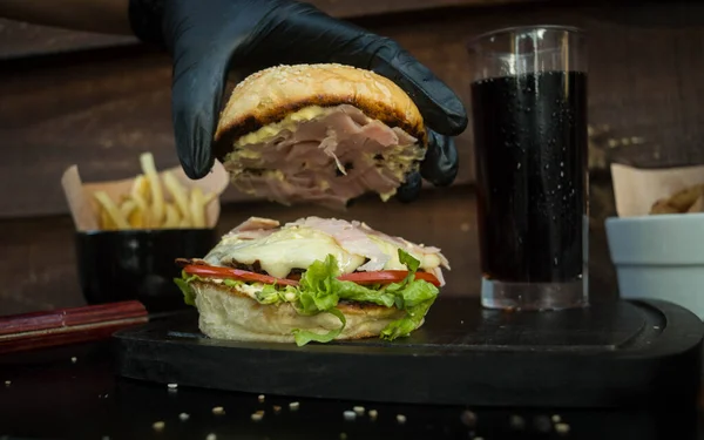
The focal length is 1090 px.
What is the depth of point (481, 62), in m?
0.660
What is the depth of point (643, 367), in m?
0.443
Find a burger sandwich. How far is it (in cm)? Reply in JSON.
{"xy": [311, 283], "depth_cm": 50.4}
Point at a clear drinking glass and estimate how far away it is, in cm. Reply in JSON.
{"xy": [530, 167], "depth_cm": 63.2}
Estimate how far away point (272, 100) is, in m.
0.519
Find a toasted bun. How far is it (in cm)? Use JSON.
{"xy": [278, 319], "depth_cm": 51.1}
